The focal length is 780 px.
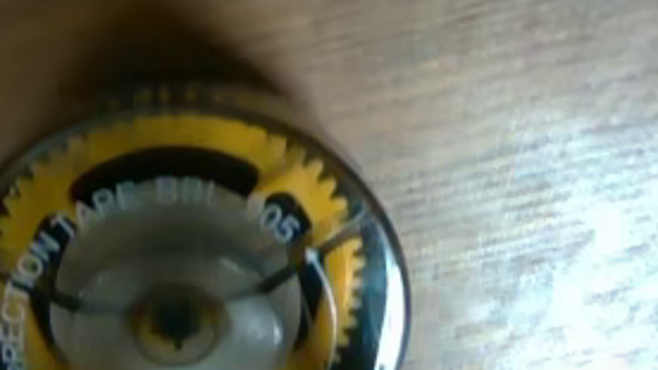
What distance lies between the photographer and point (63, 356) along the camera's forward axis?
0.257ft

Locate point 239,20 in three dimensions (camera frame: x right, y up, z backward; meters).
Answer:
(-0.011, 0.019, -0.089)

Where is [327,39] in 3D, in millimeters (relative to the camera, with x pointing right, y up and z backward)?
(-1, 17, -92)

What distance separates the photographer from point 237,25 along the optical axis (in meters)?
0.089

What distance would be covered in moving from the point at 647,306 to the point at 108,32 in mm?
82

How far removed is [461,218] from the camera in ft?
0.342

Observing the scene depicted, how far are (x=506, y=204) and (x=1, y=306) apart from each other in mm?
64

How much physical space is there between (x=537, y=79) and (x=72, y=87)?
0.183 ft

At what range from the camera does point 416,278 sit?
10.6cm

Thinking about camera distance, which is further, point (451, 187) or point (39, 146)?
point (451, 187)

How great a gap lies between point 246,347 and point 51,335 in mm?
21

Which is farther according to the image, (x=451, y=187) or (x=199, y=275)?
(x=451, y=187)

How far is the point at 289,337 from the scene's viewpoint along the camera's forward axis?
8.1 cm

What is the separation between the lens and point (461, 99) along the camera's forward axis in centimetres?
9.8

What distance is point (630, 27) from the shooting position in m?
0.098

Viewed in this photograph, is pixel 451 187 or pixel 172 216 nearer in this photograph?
pixel 172 216

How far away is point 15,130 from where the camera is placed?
89mm

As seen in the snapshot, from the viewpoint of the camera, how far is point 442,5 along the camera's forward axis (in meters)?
0.092

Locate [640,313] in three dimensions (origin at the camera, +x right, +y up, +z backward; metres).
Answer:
(0.042, -0.018, -0.115)

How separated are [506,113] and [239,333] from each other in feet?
0.143

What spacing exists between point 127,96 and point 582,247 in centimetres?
6.4
